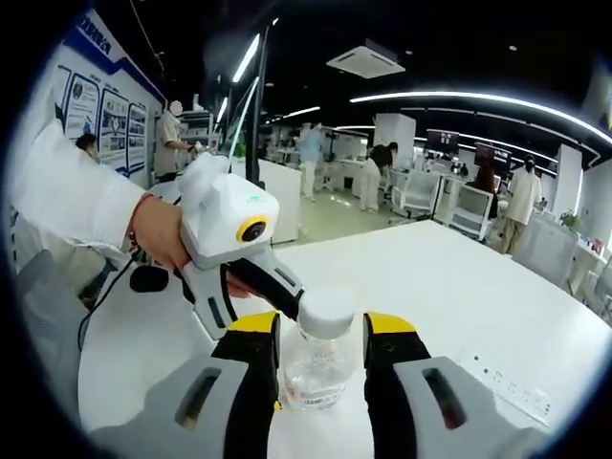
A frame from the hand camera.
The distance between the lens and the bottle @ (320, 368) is 0.11 m.
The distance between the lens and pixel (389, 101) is 4.57 m.
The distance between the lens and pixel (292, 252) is 0.49 m.
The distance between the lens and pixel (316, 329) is 0.09 m.
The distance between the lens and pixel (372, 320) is 0.10 m.
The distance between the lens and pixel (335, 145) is 5.02 m.
